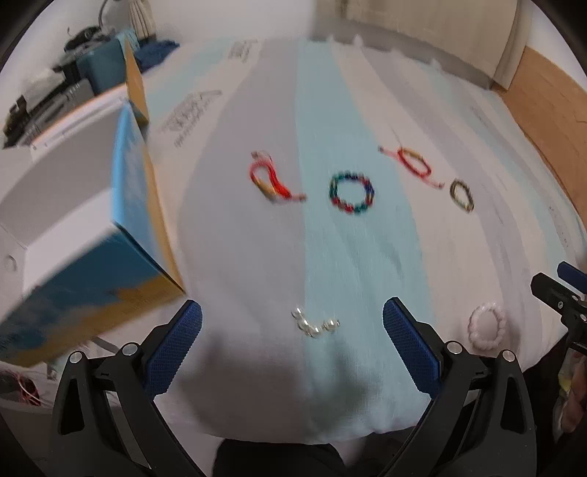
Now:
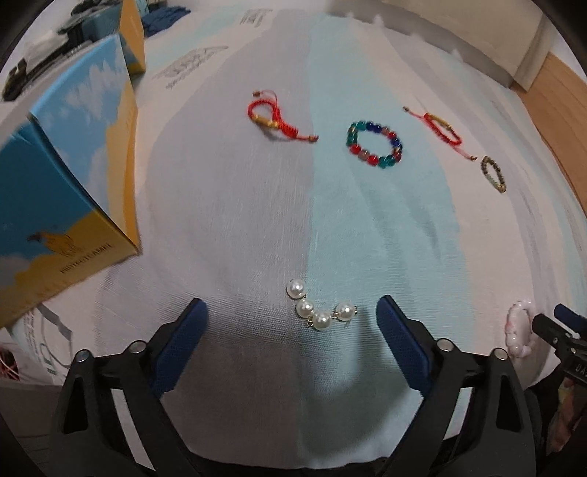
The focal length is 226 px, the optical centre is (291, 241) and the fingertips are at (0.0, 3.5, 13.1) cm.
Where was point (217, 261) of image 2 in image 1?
[243, 296]
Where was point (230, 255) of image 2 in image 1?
[252, 292]
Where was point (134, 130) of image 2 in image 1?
[156, 188]
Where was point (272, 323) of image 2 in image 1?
[283, 335]
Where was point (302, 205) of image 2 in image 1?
[297, 252]
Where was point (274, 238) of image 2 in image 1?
[281, 278]
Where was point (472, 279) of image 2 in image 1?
[434, 293]
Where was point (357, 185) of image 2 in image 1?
[337, 232]
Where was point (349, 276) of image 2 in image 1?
[333, 299]
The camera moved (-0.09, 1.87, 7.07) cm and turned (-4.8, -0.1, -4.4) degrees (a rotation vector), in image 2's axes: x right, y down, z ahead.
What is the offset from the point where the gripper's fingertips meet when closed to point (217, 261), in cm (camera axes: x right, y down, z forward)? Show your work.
Same point in image 1: (243, 296)
Lens distortion: small
With the camera's turn undone = (243, 296) rotated by (4.8, 0.1, 4.4) degrees = (241, 273)
Parallax in x = 241 - 217 = 24 px
Pixels from centre = 241 - 291 = -50 px
Depth = (focal length * move right - pixels from centre * move ahead) / parallax = (226 * (-0.09) - (-50) * 7.07) / 24 = (-20.34 - (-353.5)) / 24 = 333.16 / 24 = 13.9 cm
Right of the camera: about -4.8 cm
Down from the camera: about 1.3 cm
Offset = (right, down, depth) - fingertips = (-4.8, 1.3, 13.9) - (0.0, 3.5, 13.1) = (-4.8, -2.2, 0.8) cm
Between the fingers? no
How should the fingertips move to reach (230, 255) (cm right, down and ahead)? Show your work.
Same point in image 1: (252, 292)
Lens distortion: small
With the camera's turn undone = (252, 292) rotated by (4.8, 0.1, 4.4) degrees = (250, 269)
Parallax in x = 250 - 230 = 20 px
Pixels from centre = 250 - 291 = -41 px
Depth = (focal length * move right - pixels from centre * move ahead) / parallax = (226 * (-0.09) - (-41) * 7.07) / 20 = (-20.34 - (-289.87)) / 20 = 269.53 / 20 = 13.5 cm
Right of the camera = (x - centre x) * depth / focal length = (230 - 291) * 13.5 / 226 = -3.6 cm
Down from the camera = (y - centre y) * depth / focal length = (255 - 241) * 13.5 / 226 = 0.8 cm
Offset = (right, down, depth) - fingertips = (-3.6, 0.8, 13.5) - (0.0, 3.5, 13.1) = (-3.6, -2.7, 0.4) cm
Between the fingers? no
